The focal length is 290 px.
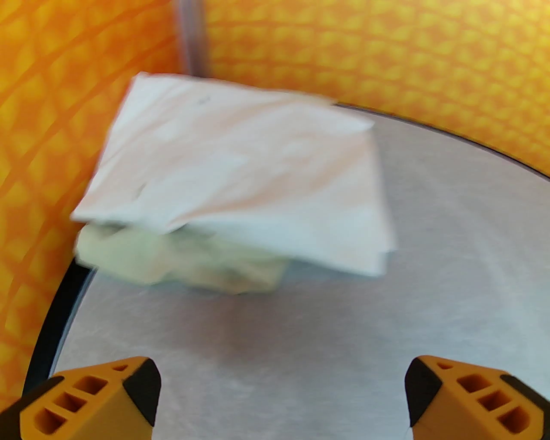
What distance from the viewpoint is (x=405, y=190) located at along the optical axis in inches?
13.08

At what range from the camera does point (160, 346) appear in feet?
0.736

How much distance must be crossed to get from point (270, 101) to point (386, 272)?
10.46 inches

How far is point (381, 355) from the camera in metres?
0.220

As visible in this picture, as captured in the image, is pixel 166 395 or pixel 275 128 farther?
pixel 275 128

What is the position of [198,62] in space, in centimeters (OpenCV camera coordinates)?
(-13.9, -30.1, 44.5)

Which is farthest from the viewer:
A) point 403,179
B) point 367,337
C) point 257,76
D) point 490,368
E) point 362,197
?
point 257,76

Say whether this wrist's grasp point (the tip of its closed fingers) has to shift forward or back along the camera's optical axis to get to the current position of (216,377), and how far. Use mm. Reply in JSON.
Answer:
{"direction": "forward", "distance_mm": 119}

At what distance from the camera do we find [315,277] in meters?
0.266

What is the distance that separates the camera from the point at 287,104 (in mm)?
371

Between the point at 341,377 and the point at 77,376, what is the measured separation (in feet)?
0.669

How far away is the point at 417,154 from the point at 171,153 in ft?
1.095

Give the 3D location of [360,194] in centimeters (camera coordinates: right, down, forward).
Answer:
(9.1, -3.5, 29.7)

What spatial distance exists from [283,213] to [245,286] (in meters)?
0.074

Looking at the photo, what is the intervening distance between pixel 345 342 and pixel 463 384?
170 mm

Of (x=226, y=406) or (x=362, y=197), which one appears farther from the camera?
(x=362, y=197)

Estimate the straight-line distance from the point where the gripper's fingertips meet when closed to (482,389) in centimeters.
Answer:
7.5

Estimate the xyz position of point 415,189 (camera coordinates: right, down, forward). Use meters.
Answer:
(0.179, -0.049, 0.334)

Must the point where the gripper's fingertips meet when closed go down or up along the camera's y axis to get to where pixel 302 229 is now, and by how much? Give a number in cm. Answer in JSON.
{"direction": "up", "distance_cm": 4.4}

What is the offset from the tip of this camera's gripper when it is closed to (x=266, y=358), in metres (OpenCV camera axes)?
(-0.002, 0.063, 0.130)

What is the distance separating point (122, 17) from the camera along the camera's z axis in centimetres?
25.0

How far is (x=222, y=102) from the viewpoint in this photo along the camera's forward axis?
0.334 meters

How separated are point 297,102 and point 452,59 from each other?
0.278 m

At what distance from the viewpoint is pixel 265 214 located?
0.802ft

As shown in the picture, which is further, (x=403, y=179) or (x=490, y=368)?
(x=403, y=179)

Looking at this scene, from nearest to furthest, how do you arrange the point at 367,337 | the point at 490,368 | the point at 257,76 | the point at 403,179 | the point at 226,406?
the point at 490,368
the point at 226,406
the point at 367,337
the point at 403,179
the point at 257,76

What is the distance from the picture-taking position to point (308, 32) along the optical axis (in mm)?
375
